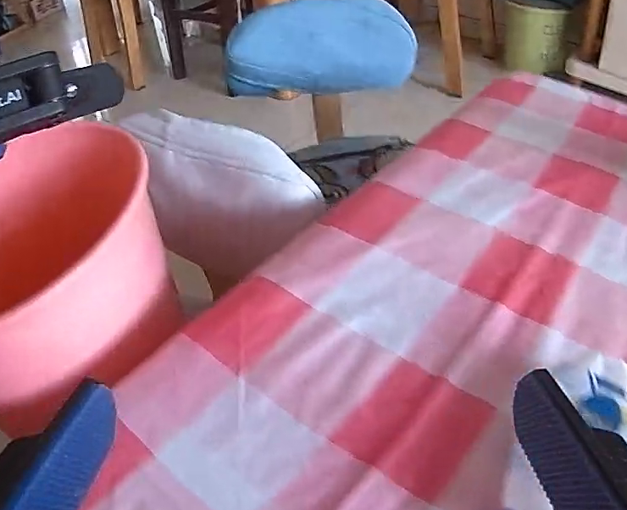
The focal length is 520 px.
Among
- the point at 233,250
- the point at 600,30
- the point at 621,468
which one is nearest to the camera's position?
the point at 621,468

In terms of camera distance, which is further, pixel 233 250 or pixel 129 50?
pixel 129 50

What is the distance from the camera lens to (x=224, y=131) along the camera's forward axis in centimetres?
39.4

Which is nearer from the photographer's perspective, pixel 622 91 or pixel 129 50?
pixel 622 91

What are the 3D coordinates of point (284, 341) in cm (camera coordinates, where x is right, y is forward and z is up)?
(-1.5, 26.1, -4.4)

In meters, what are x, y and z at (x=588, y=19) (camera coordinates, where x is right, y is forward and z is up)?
(0.760, 1.177, 0.641)

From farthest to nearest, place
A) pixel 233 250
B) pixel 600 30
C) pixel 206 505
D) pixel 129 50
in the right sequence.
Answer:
pixel 129 50 → pixel 600 30 → pixel 233 250 → pixel 206 505

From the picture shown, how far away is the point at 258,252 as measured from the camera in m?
0.398

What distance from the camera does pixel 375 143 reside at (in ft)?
2.438

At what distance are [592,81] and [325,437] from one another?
1.401 m

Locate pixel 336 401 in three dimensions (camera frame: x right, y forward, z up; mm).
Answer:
(11, 232, -67)

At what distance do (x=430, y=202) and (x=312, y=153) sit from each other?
42.7 cm

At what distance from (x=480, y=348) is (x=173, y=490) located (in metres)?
0.160

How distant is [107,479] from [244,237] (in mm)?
225

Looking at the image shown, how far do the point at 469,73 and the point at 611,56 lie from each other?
453mm

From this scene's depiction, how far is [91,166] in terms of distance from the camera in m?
0.362

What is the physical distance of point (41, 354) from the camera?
0.245m

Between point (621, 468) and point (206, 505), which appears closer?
point (621, 468)

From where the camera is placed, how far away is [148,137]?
1.385 feet

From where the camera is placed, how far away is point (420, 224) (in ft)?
1.042

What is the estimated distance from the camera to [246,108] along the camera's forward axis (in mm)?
1451

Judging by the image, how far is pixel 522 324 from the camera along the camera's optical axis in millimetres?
253

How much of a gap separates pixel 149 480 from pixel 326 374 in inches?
3.84
